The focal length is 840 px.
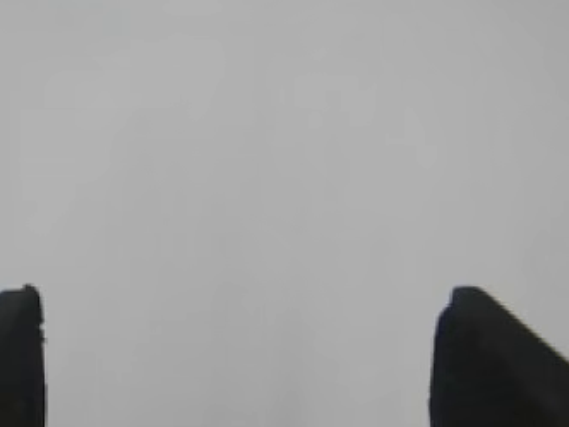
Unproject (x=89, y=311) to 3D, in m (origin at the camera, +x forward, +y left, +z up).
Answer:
(0.355, 0.082, -0.041)

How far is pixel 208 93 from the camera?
0.431 m

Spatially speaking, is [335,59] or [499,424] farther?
[335,59]

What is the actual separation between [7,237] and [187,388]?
104 millimetres

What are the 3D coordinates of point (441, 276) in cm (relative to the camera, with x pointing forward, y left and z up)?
(39.4, -7.2, -2.9)

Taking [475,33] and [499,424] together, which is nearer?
[499,424]

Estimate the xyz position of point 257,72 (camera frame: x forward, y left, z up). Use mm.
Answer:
(444, 14, 75)

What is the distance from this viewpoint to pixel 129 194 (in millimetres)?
389

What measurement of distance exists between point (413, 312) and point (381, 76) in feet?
0.463

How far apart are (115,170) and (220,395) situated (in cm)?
11.8

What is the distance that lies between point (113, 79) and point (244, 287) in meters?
0.133

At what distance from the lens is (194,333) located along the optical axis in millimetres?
358

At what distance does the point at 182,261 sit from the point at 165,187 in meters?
0.040

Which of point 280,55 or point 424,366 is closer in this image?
point 424,366

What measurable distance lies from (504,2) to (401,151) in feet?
0.469

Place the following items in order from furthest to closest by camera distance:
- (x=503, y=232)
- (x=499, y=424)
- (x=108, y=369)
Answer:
(x=503, y=232) → (x=108, y=369) → (x=499, y=424)

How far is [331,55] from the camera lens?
1.509ft

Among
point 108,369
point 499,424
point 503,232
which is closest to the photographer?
point 499,424

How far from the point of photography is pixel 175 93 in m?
0.427

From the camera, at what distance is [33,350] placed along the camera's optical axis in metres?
0.111

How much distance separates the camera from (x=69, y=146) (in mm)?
398

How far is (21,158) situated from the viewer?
15.33 inches

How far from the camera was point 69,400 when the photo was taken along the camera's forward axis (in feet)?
1.096
